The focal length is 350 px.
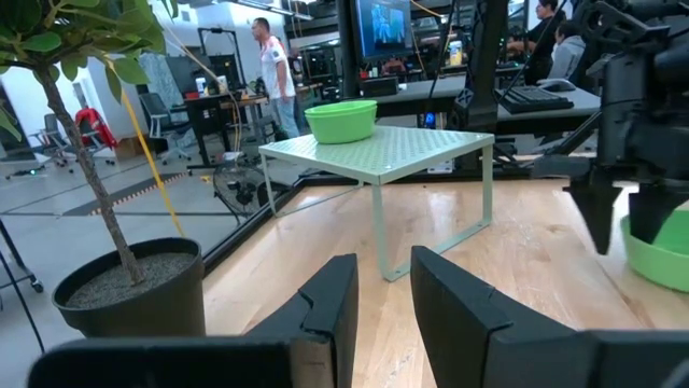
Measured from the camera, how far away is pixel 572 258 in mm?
414

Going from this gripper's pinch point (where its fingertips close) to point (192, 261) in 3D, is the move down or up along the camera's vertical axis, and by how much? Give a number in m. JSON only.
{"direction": "down", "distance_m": 0.043}

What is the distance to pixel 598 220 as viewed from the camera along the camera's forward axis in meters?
0.358

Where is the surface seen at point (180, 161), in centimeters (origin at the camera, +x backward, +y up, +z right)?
(-455.5, 47.8, -219.2)

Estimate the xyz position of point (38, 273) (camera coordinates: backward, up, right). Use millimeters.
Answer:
(-2265, -497, -2032)

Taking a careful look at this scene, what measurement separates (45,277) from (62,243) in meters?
0.629

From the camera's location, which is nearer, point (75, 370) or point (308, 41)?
point (75, 370)

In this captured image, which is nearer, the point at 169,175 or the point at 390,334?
the point at 390,334

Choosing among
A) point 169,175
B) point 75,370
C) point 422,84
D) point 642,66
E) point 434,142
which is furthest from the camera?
point 169,175

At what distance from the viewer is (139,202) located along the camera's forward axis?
11.552 ft

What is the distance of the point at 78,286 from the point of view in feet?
1.093

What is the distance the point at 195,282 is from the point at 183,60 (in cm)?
378.7

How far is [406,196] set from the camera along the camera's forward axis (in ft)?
2.212

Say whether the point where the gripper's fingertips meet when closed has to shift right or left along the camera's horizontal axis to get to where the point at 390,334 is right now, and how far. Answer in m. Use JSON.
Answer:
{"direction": "right", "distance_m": 0.032}

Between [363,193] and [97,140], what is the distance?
584.7 centimetres

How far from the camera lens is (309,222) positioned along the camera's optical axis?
2.051ft

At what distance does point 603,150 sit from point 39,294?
9.219 feet

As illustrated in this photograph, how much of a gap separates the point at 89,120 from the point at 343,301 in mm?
6331

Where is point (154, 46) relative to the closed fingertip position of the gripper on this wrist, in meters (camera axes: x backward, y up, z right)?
(-0.223, 0.164, -0.196)

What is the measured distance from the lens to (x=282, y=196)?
735mm

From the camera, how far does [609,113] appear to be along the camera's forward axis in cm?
34.9

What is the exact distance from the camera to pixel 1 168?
5224mm

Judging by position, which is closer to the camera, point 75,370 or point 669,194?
point 75,370

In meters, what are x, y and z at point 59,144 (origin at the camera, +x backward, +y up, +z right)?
(-5.290, 0.807, -4.415)

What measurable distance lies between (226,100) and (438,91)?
3.091m

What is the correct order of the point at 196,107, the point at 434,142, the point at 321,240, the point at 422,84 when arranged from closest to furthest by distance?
the point at 434,142 → the point at 321,240 → the point at 422,84 → the point at 196,107

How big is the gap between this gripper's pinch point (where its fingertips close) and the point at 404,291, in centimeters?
30.5
